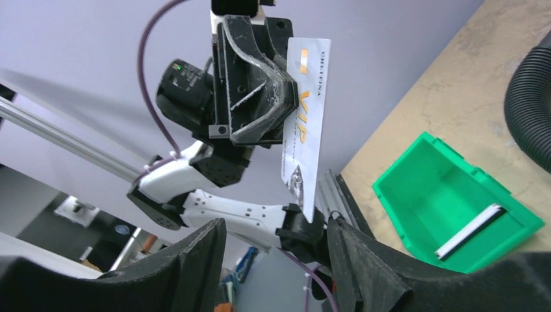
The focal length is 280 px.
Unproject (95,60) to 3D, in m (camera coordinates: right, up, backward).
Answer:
(-0.441, 0.238, -0.663)

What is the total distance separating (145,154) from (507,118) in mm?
792

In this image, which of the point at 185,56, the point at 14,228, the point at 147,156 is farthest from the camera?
the point at 14,228

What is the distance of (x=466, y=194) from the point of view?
1.290 ft

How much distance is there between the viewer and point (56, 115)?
0.723 m

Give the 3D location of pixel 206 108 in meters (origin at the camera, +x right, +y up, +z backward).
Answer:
(-0.076, 0.054, -0.292)

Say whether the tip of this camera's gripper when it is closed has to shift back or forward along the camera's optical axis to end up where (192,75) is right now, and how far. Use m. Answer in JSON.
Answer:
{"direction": "forward", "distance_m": 0.141}

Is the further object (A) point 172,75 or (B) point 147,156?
(B) point 147,156

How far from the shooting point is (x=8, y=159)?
0.889 metres

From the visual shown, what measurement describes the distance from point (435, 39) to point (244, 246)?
2.695 ft

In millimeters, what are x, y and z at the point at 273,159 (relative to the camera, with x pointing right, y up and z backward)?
(-21, 2, -788)

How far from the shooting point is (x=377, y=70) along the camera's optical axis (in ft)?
2.223

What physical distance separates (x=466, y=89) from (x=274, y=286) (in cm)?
60.7

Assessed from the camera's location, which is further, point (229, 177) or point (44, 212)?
point (44, 212)

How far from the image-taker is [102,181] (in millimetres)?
920

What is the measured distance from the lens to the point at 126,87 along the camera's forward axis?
0.694 metres

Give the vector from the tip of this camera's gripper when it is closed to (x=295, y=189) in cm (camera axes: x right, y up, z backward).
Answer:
(1.0, 0.9, -1.3)

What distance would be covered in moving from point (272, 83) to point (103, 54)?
0.679 m

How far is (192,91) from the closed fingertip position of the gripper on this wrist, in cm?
18.8

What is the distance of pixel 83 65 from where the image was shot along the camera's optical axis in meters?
0.668

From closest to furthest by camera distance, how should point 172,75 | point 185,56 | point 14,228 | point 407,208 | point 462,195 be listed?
1. point 172,75
2. point 462,195
3. point 407,208
4. point 185,56
5. point 14,228

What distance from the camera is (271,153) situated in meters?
0.779

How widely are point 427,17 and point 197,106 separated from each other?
59.9cm

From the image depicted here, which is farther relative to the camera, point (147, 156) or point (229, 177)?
point (147, 156)

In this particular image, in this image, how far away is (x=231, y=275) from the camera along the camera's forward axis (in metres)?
0.933

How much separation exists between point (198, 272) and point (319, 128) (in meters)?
0.074

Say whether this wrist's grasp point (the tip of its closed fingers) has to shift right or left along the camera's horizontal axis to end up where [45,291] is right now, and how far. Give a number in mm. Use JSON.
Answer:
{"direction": "left", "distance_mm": 31}
